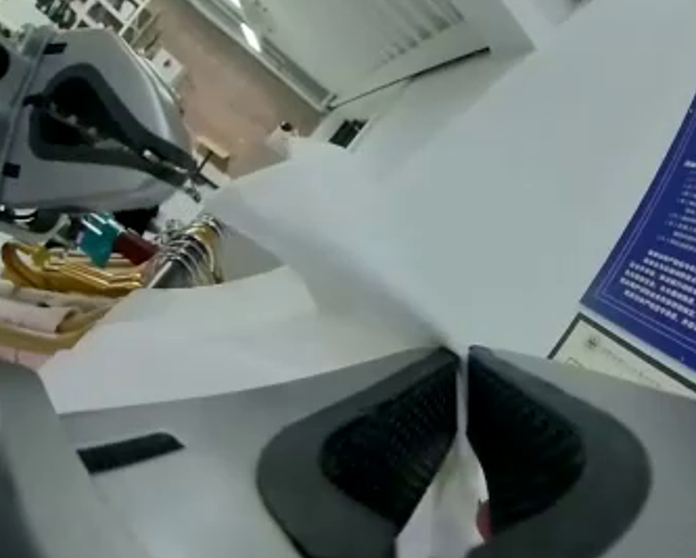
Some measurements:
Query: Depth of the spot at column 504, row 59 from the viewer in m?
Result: Approx. 0.821 metres
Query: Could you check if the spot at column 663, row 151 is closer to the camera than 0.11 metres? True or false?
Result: False
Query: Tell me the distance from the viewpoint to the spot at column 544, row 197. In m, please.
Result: Approx. 0.429 metres
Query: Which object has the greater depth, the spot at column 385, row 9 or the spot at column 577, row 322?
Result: The spot at column 385, row 9
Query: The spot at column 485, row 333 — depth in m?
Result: Approx. 0.431 metres
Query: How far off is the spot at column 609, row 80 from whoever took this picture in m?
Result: Approx. 0.374 metres
